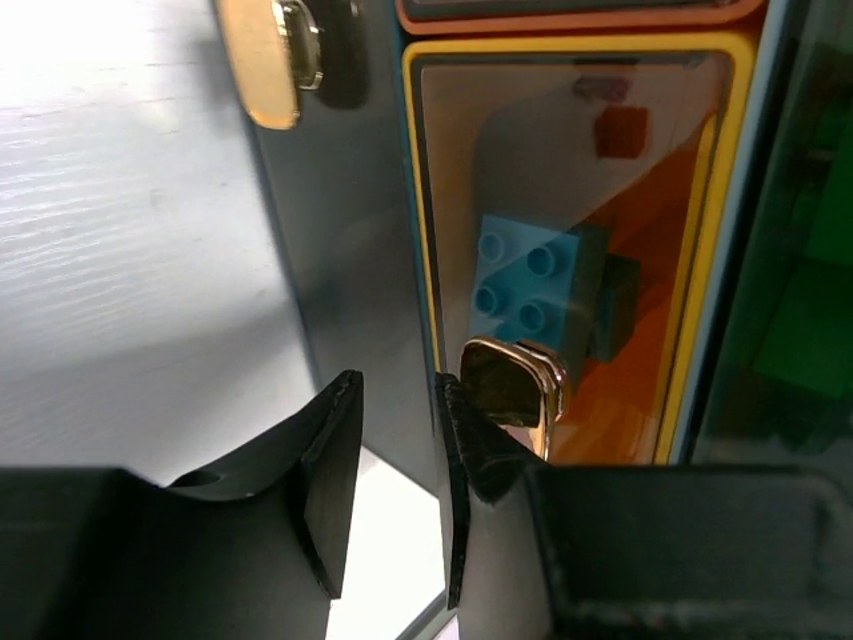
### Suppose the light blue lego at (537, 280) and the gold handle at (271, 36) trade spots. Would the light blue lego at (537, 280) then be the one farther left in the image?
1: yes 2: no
1

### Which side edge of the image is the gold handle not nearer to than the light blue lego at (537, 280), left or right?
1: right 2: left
1

